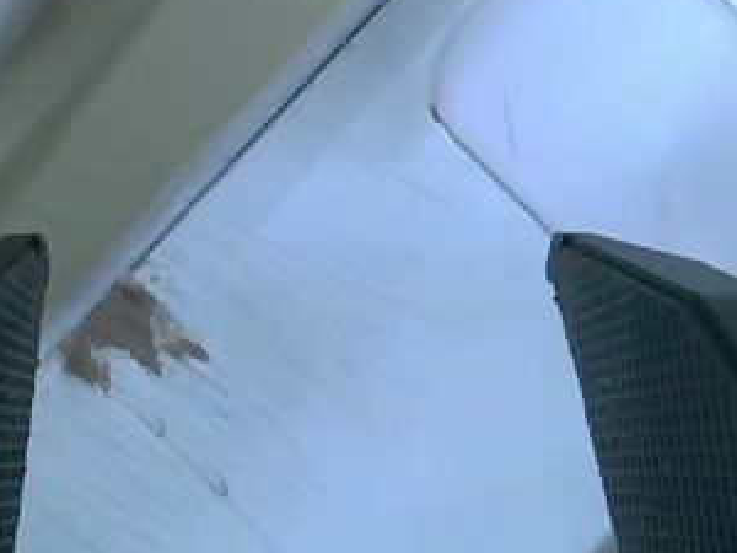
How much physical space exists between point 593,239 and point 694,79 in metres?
0.058

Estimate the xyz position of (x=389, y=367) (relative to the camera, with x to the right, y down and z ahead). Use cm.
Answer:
(0.3, 1.4, 15.1)

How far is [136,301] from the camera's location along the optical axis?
0.469 feet

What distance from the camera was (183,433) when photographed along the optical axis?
0.482 ft

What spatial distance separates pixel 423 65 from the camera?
14.6 centimetres

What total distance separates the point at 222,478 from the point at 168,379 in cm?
1.7

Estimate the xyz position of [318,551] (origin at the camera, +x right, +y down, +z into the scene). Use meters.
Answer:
(-0.008, 0.042, 0.152)

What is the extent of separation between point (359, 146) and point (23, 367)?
7.0 cm

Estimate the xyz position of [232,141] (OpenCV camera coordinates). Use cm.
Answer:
(-2.1, -2.0, 14.4)

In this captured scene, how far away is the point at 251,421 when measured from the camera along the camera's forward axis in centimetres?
14.9

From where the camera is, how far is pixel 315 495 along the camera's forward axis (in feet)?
0.497

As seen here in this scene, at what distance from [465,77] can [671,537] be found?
0.080 m

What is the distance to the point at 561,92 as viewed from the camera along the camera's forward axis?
0.148m

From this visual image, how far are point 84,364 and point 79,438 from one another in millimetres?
11

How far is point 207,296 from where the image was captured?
146 millimetres

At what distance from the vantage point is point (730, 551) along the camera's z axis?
7.7cm

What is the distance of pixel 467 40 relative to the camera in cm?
14.6

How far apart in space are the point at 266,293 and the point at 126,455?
32 millimetres
